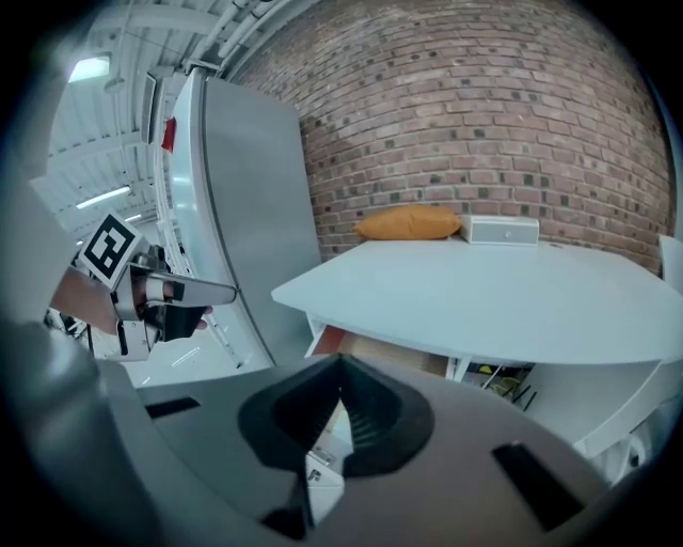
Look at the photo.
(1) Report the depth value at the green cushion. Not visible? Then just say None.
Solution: None
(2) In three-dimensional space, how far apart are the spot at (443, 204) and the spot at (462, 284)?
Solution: 491 mm
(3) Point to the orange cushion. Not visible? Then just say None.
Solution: (409, 222)
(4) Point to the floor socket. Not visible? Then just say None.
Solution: None
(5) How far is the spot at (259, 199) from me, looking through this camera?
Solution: 556 mm
